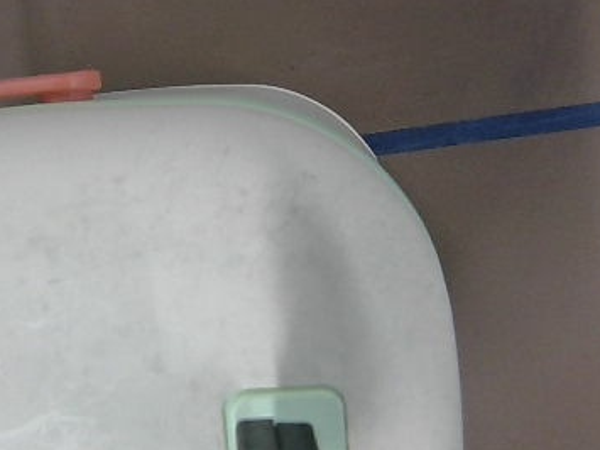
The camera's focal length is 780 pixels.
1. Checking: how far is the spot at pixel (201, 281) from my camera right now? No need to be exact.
Somewhere near 163 millimeters.
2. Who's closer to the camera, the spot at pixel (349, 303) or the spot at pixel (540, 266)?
Going with the spot at pixel (349, 303).
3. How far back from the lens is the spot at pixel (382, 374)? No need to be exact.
Looks like 170 millimeters.
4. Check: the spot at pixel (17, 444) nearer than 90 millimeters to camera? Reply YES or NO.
NO
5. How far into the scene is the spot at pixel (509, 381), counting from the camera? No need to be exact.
About 363 millimeters.
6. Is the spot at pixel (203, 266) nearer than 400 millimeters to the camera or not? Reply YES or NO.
YES
